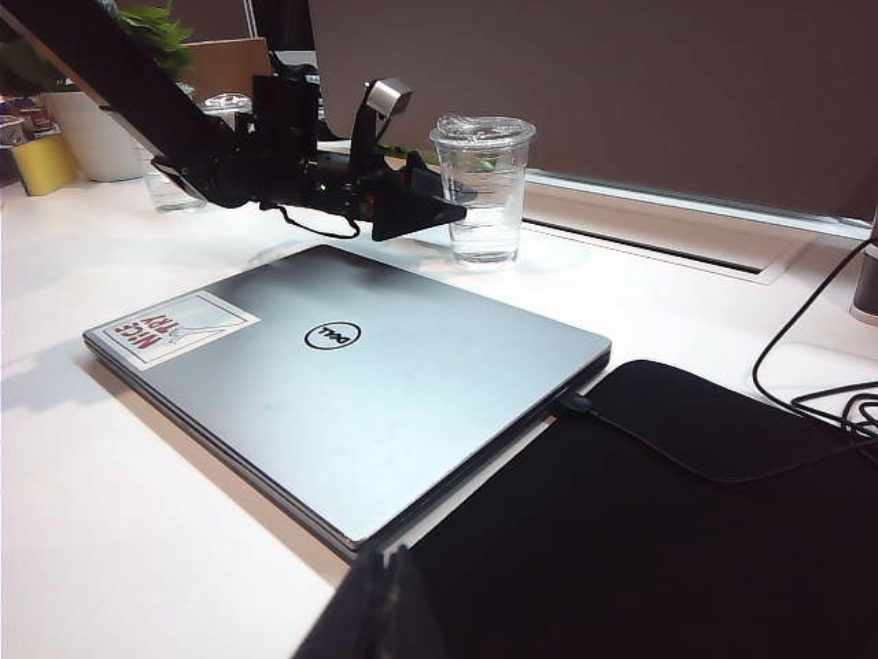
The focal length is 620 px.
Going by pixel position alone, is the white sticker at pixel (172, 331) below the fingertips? No.
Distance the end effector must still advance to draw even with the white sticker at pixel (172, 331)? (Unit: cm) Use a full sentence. The along-axis distance from the fingertips to the white sticker at pixel (172, 331) works out to 32.6 cm.
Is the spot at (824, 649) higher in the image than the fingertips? No.
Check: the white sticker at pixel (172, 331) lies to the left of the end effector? Yes.
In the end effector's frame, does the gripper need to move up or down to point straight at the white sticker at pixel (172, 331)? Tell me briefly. Shift down.
